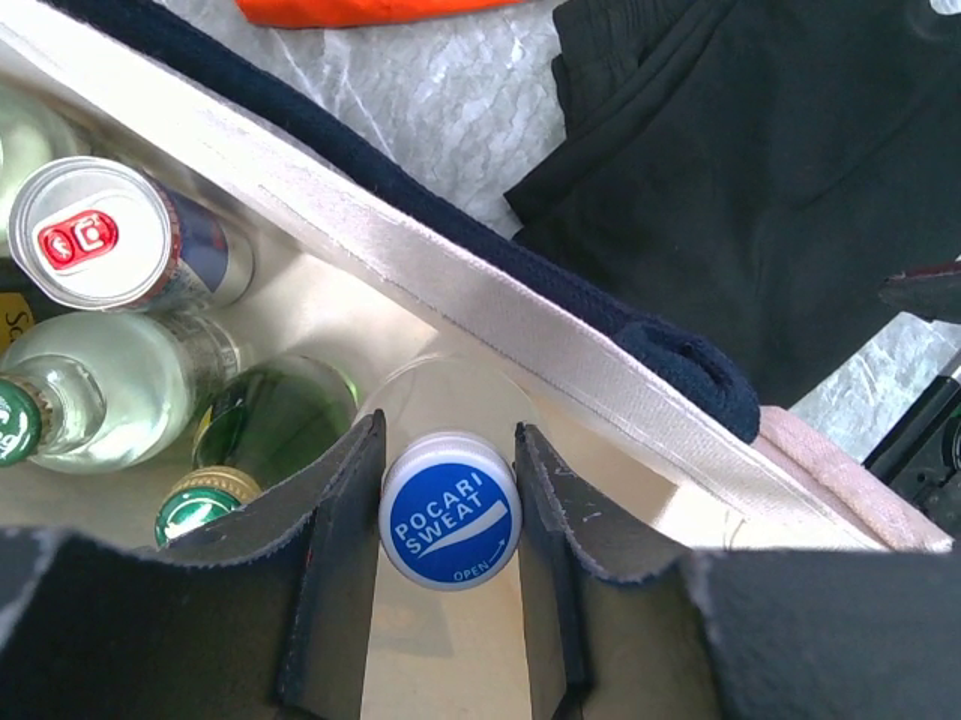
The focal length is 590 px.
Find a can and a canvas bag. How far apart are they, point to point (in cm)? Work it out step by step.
Can: pixel (105, 239), depth: about 19.8 cm
Canvas bag: pixel (562, 356), depth: about 11.6 cm
Gap in the image plane: about 14.9 cm
Depth gap = 19.8 - 11.6 = 8.2 cm
Distance = sqrt(gap in the image plane^2 + depth gap^2) = sqrt(14.9^2 + 8.2^2) = 17.0 cm
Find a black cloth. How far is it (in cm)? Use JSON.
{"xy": [756, 164], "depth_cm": 34.0}
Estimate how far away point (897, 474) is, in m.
0.40
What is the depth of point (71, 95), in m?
0.22
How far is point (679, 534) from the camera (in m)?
0.17
